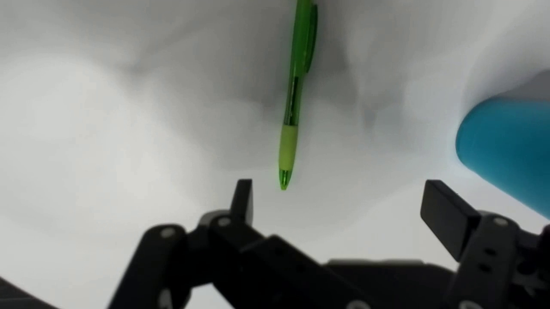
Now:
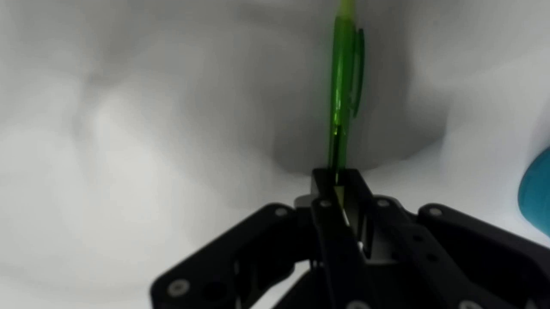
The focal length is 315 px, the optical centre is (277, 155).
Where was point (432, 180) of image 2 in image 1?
[390, 131]
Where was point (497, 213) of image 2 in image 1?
[440, 158]
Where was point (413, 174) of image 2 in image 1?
[375, 125]
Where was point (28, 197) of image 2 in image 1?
[81, 137]
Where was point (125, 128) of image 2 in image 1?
[159, 84]
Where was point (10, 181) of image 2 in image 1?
[69, 124]
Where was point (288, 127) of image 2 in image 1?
[281, 86]
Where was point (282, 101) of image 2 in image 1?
[276, 65]
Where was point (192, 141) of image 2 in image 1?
[209, 95]
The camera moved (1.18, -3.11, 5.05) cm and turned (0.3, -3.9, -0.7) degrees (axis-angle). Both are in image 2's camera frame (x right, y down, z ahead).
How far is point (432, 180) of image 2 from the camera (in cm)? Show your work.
Same point in image 1: (390, 131)
Lens distortion: small
Without the rotation = (390, 131) rotated by (-0.3, 3.9, 0.7) degrees = (415, 134)
Parallax in y = 134 - 180 = -46 px
Pixels from centre = 134 - 155 = -21 px
Depth = (focal length · move down - pixels from centre · move ahead) / parallax = (315 · (-3.11) - (-21) · 5.05) / (-46) = (-979.65 - (-106.05)) / (-46) = -873.6 / (-46) = 19.0 cm
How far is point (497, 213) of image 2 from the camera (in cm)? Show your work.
Same point in image 1: (440, 158)
Lens distortion: small
Without the rotation = (440, 158) rotated by (-0.3, 3.9, 0.7) degrees = (468, 162)
Parallax in y = 162 - 213 = -51 px
Pixels from centre = 162 - 155 = 7 px
Depth = (focal length · move down - pixels from centre · move ahead) / parallax = (315 · (-3.11) - 7 · 5.05) / (-51) = (-979.65 - 35.35) / (-51) = -1015 / (-51) = 19.9 cm
